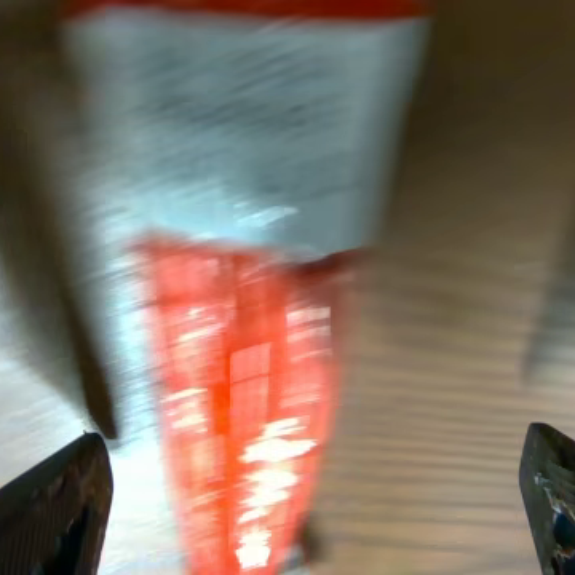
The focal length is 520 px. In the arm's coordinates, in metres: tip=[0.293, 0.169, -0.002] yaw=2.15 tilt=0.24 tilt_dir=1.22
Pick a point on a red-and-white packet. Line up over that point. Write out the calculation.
Red-and-white packet: at (248, 93)
Spot straight below the gripper: (297, 434)
Gap right in the picture ≈ -0.006 m
Gap up in the picture ≈ 0.066 m
Picture right, in the arm's axes = (cos(yaw), sin(yaw)) = (cos(2.15), sin(2.15)) = (-0.547, 0.837)
Picture up, in the arm's axes = (-sin(yaw), cos(yaw)) = (-0.837, -0.547)
Move = gap right × picture right + gap up × picture up = -0.006 × (-0.547, 0.837) + 0.066 × (-0.837, -0.547) = (-0.052, -0.041) m
Target = tip + move = (0.293, 0.169) + (-0.052, -0.041) = (0.241, 0.128) m
Length of the move = √((-0.052)² + (-0.041)²) = 0.066 m
Lined up already (within 0.02 m)? 0.066 ≥ 0.02, so no
